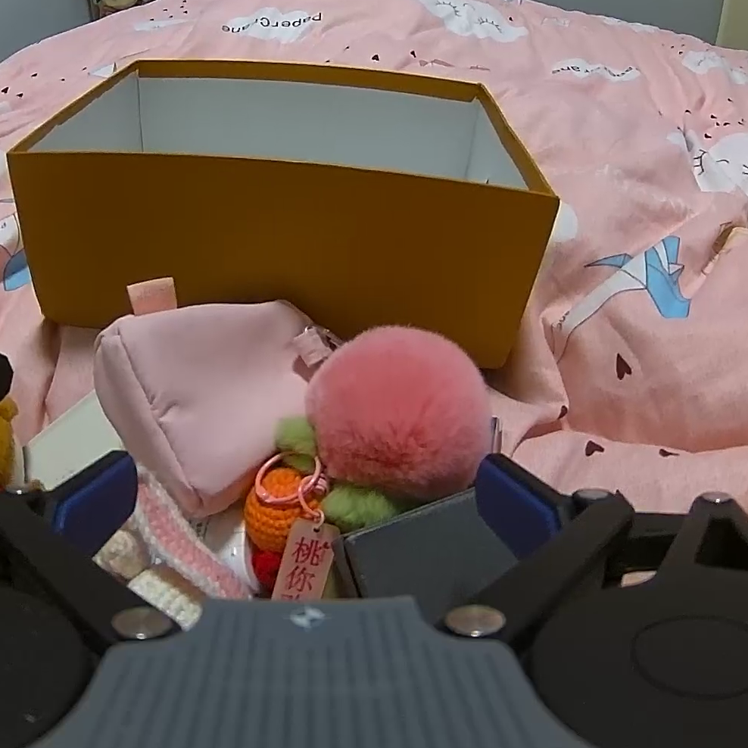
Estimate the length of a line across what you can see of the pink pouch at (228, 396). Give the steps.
True size: about 7.9 cm
Edge pixels: (149, 313), (273, 443)
Size in the image = sqrt((273 - 149)^2 + (443 - 313)^2) = 180 px
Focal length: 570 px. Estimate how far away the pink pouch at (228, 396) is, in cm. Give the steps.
Depth = focal length * true size / size in the image = 570 * 7.9 / 180 = 25.0 cm
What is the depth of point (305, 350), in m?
0.288
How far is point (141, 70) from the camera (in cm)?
43.3
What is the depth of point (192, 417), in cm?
23.4
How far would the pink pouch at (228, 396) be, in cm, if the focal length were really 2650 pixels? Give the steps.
Depth = focal length * true size / size in the image = 2650 * 7.9 / 180 = 116.3 cm
